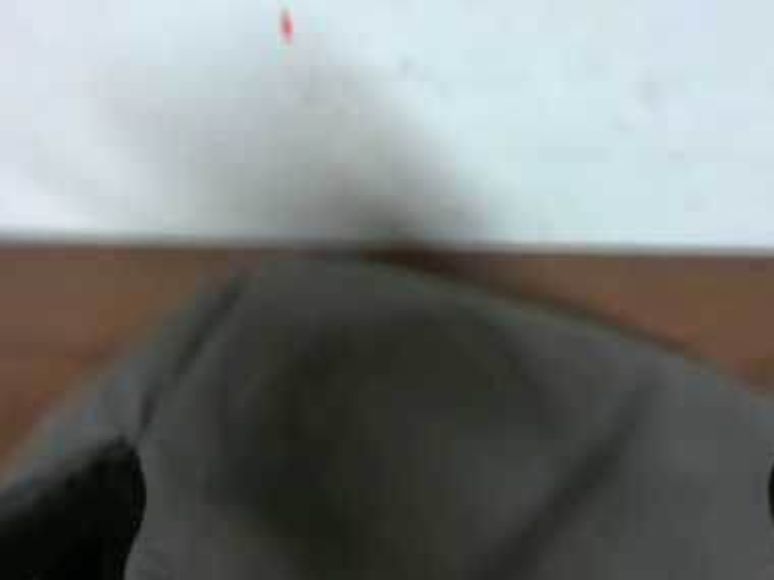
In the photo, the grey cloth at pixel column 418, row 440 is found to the left of the gripper.
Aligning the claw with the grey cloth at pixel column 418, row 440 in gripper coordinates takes 2.0cm to the left and 14.6cm down.
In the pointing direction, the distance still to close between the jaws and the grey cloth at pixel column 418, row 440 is 16.1cm.
